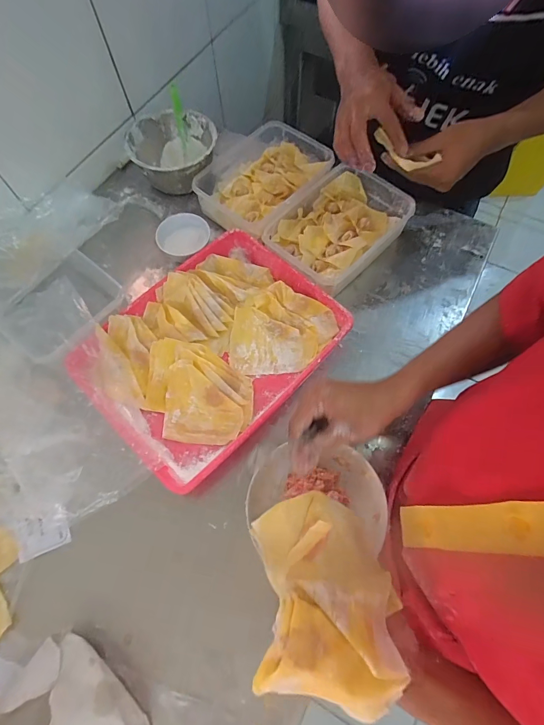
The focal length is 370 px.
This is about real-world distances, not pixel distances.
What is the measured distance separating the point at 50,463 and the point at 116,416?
100mm

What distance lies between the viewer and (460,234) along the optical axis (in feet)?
2.244

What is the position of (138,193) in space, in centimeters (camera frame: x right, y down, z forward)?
(-27.1, -34.3, 74.4)

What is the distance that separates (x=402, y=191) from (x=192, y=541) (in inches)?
25.57

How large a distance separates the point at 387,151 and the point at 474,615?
551 millimetres

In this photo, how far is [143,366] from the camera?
568mm

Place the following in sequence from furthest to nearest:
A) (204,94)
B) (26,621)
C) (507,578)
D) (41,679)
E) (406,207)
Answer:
(204,94) → (406,207) → (26,621) → (41,679) → (507,578)

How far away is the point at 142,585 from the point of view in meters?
0.469

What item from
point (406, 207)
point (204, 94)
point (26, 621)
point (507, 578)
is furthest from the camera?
point (204, 94)

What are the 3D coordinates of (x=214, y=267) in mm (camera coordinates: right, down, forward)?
(-100, -163, 633)

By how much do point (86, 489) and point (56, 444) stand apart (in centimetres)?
8.6

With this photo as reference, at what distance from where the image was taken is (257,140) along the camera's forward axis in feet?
2.550

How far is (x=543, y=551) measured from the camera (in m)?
0.231

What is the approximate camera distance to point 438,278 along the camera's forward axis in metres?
0.650

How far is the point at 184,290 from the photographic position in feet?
1.946

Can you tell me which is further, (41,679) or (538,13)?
(538,13)

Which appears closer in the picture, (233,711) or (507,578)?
(507,578)

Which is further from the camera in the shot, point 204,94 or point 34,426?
point 204,94

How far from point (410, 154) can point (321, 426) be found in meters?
0.392

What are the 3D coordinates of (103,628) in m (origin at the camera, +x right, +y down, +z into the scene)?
(-0.207, 0.327, 0.452)

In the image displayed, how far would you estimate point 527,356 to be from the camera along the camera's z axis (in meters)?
0.308

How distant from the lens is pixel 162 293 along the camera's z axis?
23.76 inches

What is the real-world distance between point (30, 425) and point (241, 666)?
412mm
